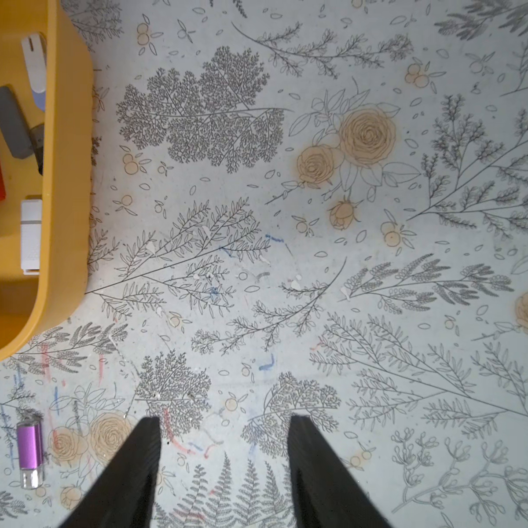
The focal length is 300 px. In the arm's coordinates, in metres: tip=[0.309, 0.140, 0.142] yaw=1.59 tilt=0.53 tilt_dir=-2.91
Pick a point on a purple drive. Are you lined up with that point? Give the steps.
Purple drive: at (30, 449)
Where the gripper would land: (246, 346)
Error right in the image ~ -0.171 m
Error up in the image ~ -0.079 m
Image right, in the arm's axes = (cos(yaw), sin(yaw)) = (cos(1.59), sin(1.59)) = (-0.019, 1.000)
Image up, in the arm's axes = (-sin(yaw), cos(yaw)) = (-1.000, -0.019)
Move = error right * image right + error up * image up = -0.171 * (-0.019, 1.000) + (-0.079) * (-1.000, -0.019) = (0.082, -0.169) m
Goal = tip + move = (0.309, 0.140) + (0.082, -0.169) = (0.391, -0.029) m
Length of the move = sqrt(0.082**2 + (-0.169)**2) = 0.188 m
Lined up (within 0.02 m)? 0.188 >= 0.02, so no
